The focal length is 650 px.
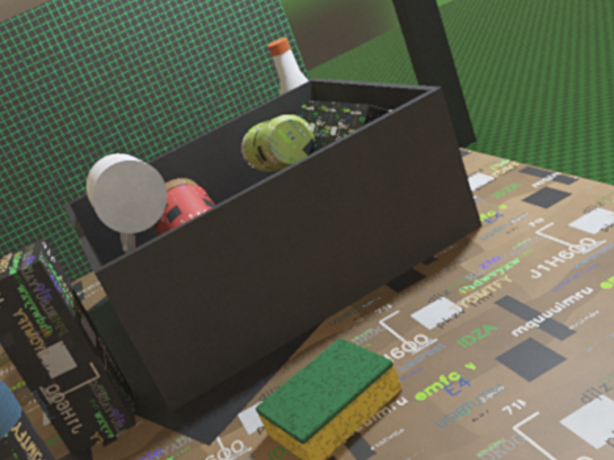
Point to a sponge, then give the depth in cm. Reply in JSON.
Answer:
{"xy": [328, 400], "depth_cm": 54.3}

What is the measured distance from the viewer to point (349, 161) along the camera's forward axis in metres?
0.673

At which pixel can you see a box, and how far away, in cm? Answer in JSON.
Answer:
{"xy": [54, 346], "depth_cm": 60.1}

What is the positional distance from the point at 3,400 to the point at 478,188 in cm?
60.6

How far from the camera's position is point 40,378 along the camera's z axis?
606mm

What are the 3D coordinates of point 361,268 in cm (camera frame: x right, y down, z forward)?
(5.7, 4.0, 71.1)

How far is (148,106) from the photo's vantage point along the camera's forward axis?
128.6 cm

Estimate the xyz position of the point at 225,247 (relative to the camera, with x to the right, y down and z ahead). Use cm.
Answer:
(-8.0, 1.7, 63.6)

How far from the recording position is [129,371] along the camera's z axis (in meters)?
0.751

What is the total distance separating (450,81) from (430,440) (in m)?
2.530

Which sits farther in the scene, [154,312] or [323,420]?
[154,312]

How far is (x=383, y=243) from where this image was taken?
2.348 ft

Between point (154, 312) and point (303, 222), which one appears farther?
point (303, 222)

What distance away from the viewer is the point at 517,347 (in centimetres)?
57.4

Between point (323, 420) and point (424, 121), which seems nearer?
point (323, 420)

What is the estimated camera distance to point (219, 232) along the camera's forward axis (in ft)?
2.066

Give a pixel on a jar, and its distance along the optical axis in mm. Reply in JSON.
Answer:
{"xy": [278, 143], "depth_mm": 775}

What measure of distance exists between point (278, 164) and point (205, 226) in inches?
7.38

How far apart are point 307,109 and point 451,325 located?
1.126ft

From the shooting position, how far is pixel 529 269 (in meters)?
0.666
